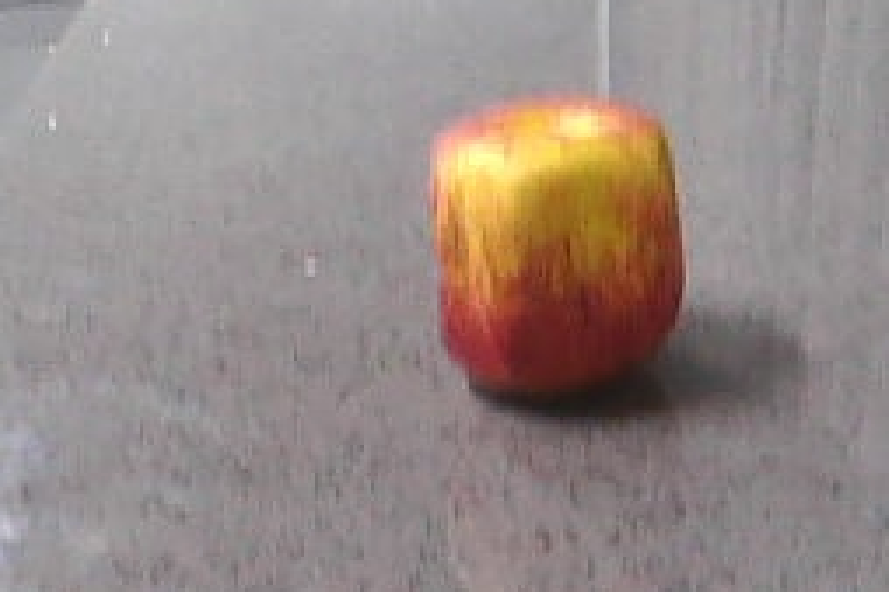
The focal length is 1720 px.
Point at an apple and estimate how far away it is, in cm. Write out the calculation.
Pixel: (554, 190)
Edge pixels: (546, 98), (571, 391)
Size in the image = √((571 - 546)² + (391 - 98)²) = 294 px
Physical size ≈ 7.5 cm
Depth = focal length · physical size / size in the image = 1720 · 7.5 / 294 = 43.9 cm
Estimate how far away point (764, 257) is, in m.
0.508
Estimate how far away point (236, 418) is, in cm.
44.2
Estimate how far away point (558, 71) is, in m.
0.690
